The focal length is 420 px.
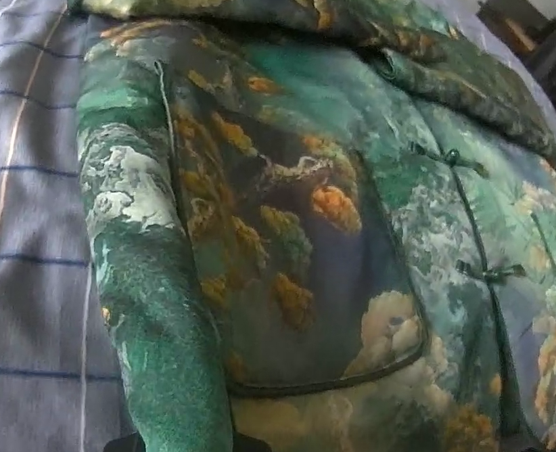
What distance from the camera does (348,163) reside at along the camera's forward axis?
23.1cm

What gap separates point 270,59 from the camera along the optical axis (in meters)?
0.27

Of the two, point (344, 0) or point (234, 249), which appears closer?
point (234, 249)

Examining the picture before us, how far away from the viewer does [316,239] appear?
0.613 feet

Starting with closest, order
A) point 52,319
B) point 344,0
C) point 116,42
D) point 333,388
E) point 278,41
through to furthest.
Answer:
point 52,319 < point 333,388 < point 116,42 < point 278,41 < point 344,0

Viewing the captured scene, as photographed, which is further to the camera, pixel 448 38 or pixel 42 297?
pixel 448 38

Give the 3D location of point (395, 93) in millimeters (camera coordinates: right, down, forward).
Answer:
(97, -108, 318)

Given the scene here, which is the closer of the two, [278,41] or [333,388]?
[333,388]

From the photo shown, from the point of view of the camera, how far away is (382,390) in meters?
0.16

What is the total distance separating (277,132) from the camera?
21.8cm

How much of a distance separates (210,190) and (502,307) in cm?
19.2

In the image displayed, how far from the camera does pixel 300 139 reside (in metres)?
0.22

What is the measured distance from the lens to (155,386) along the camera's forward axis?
0.08m

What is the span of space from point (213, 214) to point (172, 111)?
0.05 metres

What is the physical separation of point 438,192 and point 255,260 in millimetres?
157

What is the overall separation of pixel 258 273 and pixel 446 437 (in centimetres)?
11.6

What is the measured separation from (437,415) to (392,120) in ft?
0.66

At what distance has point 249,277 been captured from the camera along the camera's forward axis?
5.98 inches

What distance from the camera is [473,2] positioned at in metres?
1.64

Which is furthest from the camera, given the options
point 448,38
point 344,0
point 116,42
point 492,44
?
point 492,44

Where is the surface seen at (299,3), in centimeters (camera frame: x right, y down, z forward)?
(2.4, -17.0, 28.9)

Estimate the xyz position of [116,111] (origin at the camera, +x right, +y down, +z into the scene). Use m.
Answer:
(-0.060, -0.046, 0.150)

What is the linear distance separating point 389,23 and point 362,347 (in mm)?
335
